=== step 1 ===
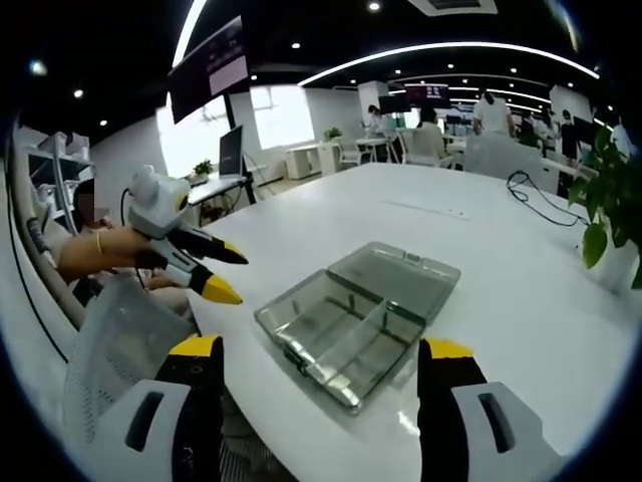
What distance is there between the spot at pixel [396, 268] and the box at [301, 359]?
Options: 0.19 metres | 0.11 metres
0.19 metres

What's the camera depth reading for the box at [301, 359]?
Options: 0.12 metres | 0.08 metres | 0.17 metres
0.17 metres

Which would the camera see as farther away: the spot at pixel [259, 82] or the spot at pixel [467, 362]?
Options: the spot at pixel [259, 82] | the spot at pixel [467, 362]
the spot at pixel [259, 82]

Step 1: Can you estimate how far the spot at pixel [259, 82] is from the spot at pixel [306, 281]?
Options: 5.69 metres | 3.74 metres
5.69 metres

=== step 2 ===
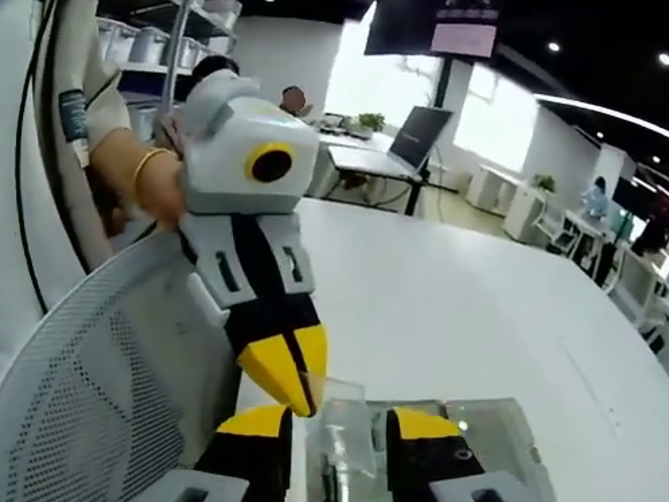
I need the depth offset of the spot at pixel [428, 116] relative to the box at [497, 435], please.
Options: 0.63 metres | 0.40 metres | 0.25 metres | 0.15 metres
0.63 metres

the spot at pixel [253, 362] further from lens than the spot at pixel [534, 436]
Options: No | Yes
No

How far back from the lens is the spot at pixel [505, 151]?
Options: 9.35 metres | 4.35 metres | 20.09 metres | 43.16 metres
4.35 metres

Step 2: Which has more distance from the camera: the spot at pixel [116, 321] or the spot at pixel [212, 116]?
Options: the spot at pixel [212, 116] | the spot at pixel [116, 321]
the spot at pixel [116, 321]

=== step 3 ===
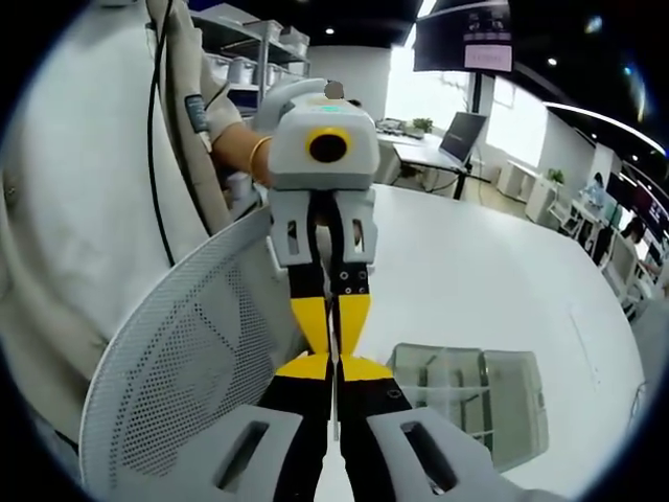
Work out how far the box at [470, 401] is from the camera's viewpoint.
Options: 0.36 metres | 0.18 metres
0.18 metres

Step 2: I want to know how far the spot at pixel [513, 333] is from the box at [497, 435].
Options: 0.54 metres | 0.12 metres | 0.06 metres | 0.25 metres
0.25 metres

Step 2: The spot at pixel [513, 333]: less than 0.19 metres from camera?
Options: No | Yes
No

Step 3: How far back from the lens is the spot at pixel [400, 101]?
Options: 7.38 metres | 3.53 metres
3.53 metres

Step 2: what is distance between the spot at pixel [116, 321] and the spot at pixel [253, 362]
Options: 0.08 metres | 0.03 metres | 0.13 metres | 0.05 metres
0.13 metres

